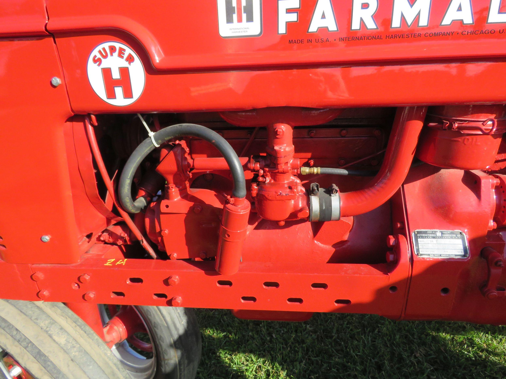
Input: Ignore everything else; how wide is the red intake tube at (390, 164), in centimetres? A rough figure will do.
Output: 5 cm
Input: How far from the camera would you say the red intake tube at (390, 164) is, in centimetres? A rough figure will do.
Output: 76 cm
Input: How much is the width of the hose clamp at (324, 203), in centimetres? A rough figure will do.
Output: 6 cm
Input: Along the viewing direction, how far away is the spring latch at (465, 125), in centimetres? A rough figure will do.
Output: 69 cm
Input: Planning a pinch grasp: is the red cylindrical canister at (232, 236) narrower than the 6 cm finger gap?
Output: yes
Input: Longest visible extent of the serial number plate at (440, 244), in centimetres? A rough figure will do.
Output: 10 cm
